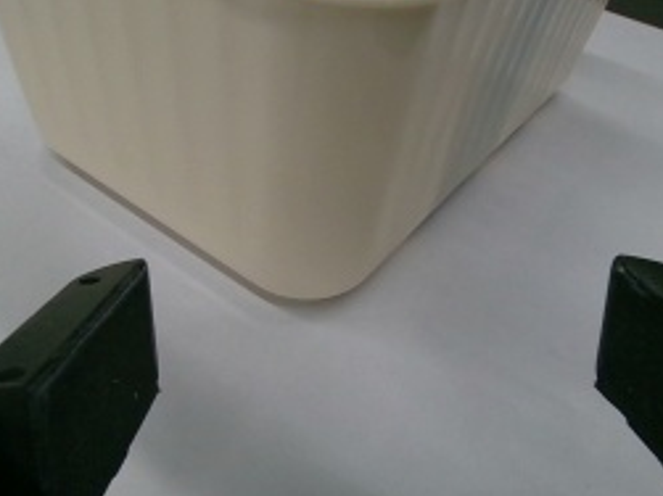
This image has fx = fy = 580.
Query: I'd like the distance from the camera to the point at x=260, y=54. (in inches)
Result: I'd estimate 4.1 in.
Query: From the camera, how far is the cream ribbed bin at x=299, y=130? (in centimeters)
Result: Looks like 11.4 cm.
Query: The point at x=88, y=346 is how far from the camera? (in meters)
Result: It's about 0.072 m away.
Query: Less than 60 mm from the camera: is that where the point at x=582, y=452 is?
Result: no
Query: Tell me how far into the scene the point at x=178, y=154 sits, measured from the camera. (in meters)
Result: Close to 0.143 m.
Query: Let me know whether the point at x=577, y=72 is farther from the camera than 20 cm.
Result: yes
